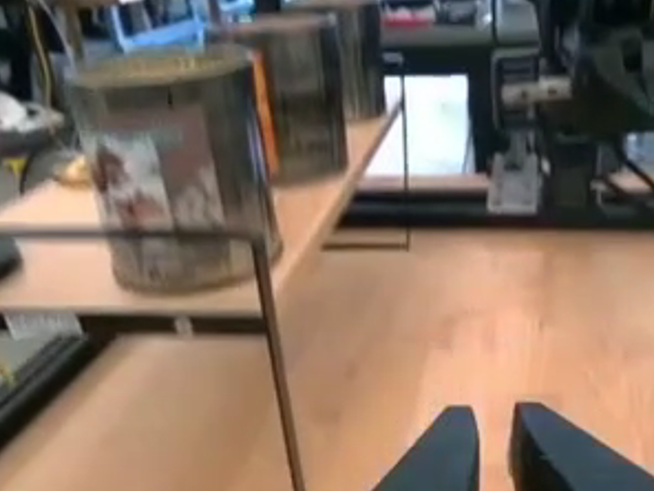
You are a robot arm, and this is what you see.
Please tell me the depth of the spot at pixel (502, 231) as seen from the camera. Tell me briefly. It's 71.7cm away.
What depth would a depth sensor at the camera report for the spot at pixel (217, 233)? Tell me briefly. Close to 28.0cm.
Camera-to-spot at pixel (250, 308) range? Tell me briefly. It's 29.3cm away.
